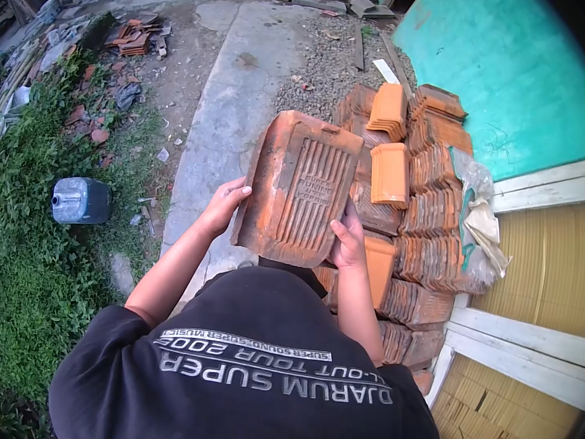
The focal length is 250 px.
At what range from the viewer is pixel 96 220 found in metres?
1.119

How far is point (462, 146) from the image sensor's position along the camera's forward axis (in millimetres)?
936

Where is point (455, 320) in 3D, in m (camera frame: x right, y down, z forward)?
(0.833, 0.457, 0.937)

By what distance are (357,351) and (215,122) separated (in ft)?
5.415

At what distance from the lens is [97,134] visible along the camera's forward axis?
52.19 inches

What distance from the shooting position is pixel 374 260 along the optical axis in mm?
1010

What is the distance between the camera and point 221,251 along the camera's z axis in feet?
4.817

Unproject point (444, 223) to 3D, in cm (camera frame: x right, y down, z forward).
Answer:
(63.2, 0.0, 86.6)

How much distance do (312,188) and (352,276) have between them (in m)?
0.205

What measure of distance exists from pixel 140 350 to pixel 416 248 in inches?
43.66

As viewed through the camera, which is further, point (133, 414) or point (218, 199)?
point (218, 199)

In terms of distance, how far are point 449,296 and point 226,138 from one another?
1.625 meters

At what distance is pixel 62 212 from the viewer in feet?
3.038

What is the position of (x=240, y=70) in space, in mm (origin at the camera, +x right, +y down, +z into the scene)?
(-353, -1172, 1614)

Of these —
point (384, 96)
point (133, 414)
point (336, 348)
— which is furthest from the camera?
point (384, 96)

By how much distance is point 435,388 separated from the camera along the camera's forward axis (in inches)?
33.73

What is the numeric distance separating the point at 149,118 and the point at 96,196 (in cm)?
76.1

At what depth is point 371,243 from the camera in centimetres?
101.8

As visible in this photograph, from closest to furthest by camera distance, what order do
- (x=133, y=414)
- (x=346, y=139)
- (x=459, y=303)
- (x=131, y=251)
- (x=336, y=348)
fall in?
(x=133, y=414), (x=336, y=348), (x=346, y=139), (x=459, y=303), (x=131, y=251)

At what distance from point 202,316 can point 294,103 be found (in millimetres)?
1658

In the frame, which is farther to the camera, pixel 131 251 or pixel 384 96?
pixel 131 251

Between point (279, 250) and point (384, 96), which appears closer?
point (279, 250)

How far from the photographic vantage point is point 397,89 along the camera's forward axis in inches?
42.73
